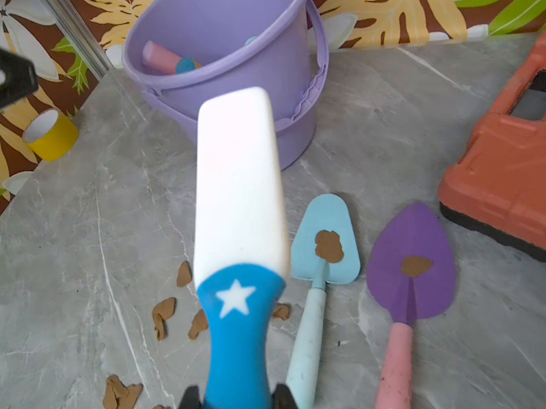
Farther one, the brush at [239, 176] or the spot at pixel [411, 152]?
spot at pixel [411, 152]

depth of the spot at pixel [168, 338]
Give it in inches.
13.9

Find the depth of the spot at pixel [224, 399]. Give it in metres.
0.080

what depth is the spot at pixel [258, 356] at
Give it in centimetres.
9.0

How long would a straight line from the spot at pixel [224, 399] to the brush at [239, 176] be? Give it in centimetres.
7.3

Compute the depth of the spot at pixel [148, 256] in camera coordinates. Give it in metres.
0.422

